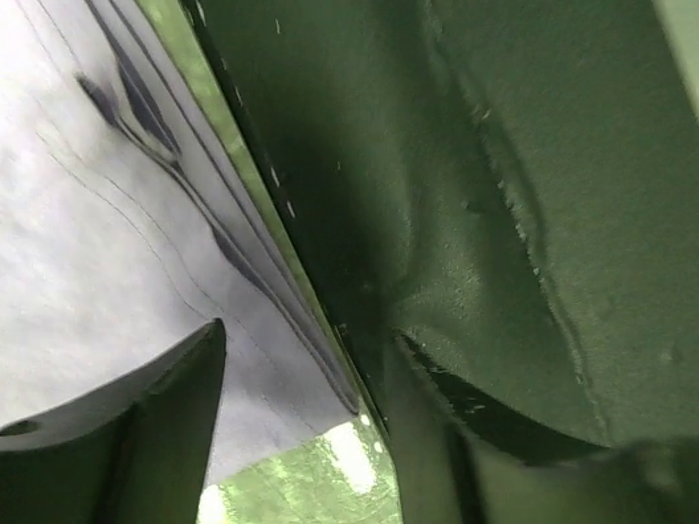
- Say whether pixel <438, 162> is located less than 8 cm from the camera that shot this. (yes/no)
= no
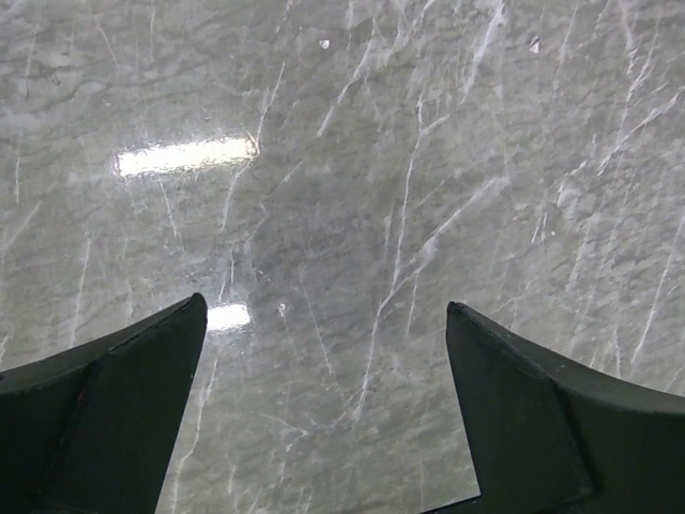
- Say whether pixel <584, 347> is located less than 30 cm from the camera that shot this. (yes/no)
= no
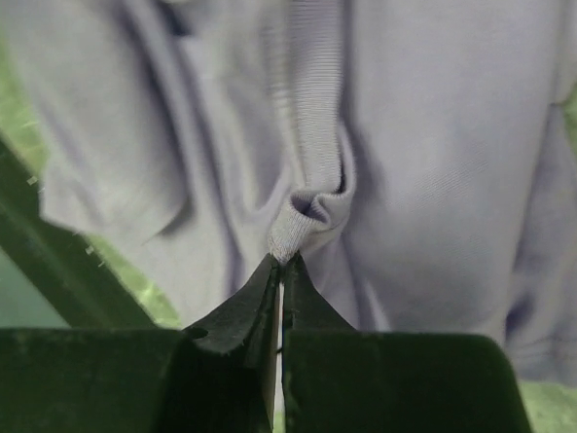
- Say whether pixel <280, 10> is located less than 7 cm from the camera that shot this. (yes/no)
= no
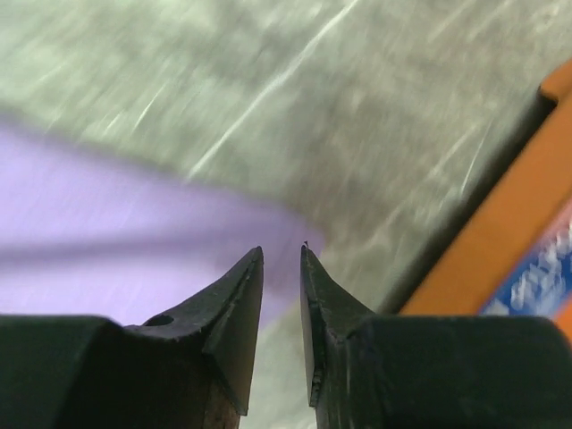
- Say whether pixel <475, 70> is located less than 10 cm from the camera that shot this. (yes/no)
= no
